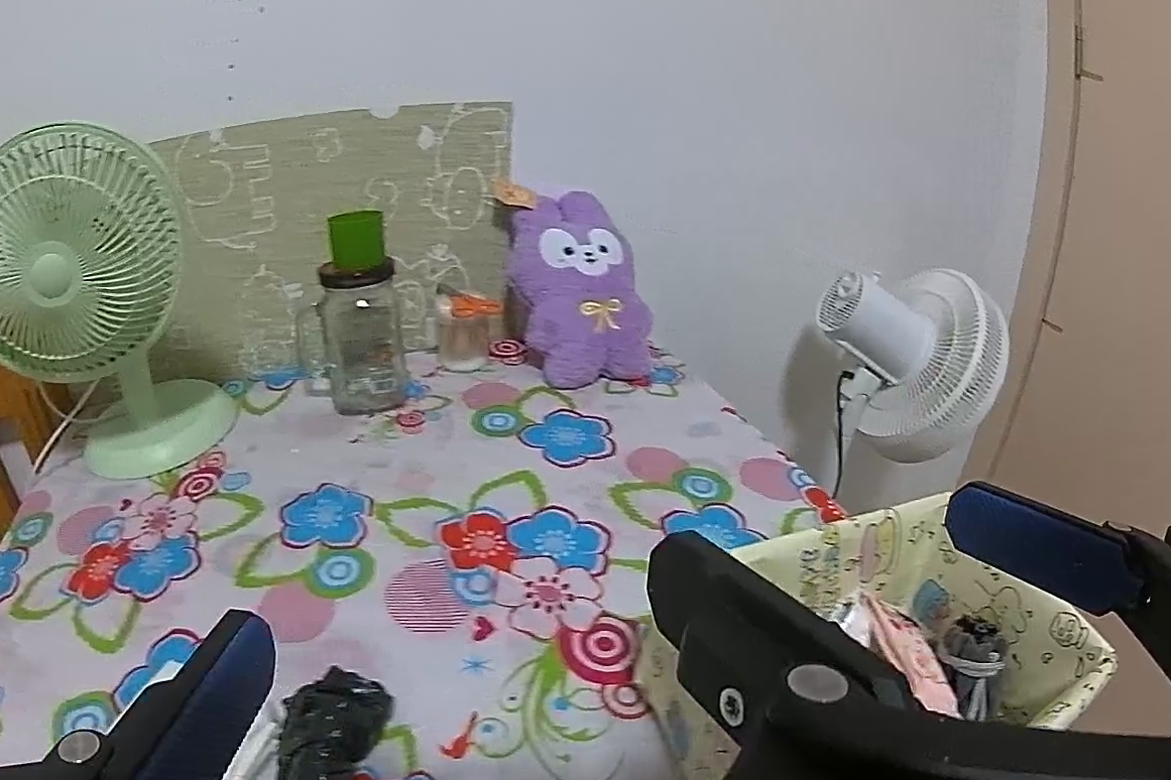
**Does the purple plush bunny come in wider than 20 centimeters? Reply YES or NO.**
NO

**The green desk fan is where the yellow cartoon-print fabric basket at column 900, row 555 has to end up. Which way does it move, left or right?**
Left

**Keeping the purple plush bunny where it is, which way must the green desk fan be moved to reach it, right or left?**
Right

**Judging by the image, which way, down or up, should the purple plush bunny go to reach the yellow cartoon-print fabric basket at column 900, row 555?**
Down

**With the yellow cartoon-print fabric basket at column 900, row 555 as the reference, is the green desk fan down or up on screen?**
Up

